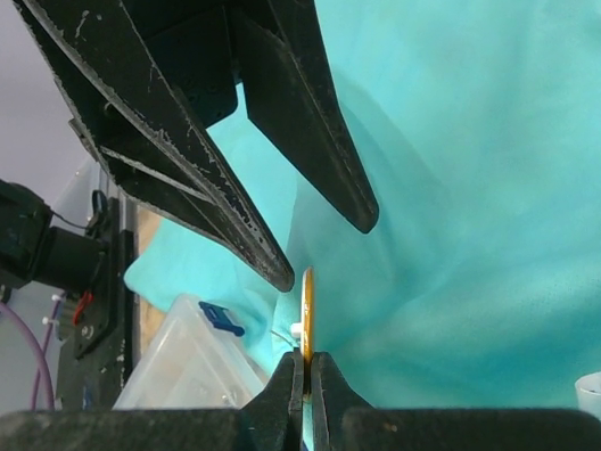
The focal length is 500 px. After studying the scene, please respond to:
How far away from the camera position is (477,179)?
247mm

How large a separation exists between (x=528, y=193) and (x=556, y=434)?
21.2 cm

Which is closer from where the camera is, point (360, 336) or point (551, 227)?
point (551, 227)

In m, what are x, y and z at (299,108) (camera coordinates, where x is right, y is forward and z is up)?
(0.000, 0.165, 0.039)

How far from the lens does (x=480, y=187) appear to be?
0.802 ft

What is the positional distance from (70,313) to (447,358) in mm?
490

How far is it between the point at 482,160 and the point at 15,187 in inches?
17.49

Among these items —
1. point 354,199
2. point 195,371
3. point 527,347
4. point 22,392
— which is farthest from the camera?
point 22,392

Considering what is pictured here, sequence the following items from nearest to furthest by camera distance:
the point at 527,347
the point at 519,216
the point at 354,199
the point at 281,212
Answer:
the point at 354,199, the point at 527,347, the point at 519,216, the point at 281,212

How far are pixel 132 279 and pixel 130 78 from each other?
0.38 m

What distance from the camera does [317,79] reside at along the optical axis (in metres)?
0.16

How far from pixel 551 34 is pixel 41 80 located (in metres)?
0.67

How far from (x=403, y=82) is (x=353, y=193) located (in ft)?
0.58

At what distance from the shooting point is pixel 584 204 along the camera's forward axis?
20.2 cm

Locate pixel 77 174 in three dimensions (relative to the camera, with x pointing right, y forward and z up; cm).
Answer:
(-35.8, 80.6, 8.1)

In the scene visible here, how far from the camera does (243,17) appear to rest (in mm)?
166

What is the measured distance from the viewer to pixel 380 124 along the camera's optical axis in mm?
319

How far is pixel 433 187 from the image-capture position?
268 millimetres

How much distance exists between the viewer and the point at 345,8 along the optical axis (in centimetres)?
40.5

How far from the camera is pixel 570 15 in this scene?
241 millimetres

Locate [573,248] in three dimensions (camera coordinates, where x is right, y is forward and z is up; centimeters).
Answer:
(11.2, 19.8, -1.0)

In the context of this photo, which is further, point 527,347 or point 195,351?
point 195,351

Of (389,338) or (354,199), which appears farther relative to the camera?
(389,338)
